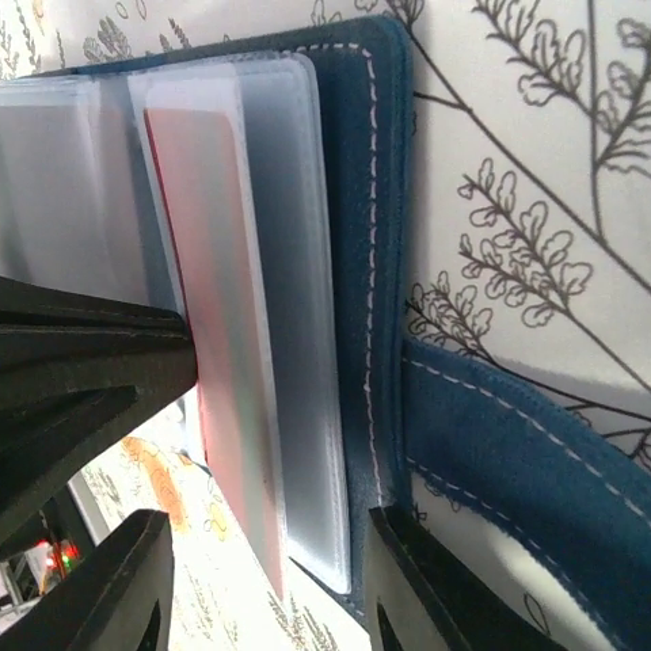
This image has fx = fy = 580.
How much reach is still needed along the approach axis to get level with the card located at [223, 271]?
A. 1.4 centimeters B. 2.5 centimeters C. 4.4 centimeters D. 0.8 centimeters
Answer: B.
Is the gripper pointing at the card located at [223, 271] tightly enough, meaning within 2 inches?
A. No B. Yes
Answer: B.
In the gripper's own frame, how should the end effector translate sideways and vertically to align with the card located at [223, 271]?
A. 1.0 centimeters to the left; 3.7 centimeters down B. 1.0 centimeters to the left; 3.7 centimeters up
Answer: B.
